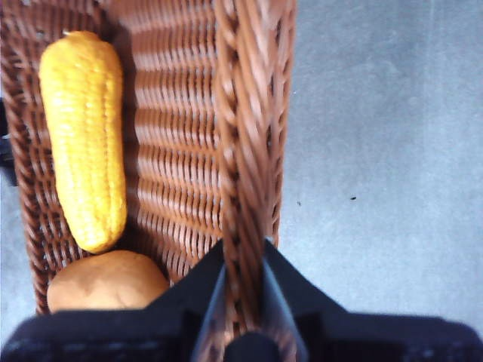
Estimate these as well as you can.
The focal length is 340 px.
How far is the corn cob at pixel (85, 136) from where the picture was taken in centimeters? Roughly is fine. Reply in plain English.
19 cm.

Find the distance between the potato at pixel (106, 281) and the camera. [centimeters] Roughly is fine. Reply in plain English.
Around 19 cm.

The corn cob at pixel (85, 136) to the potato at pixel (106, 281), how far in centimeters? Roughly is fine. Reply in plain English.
My estimate is 8 cm.

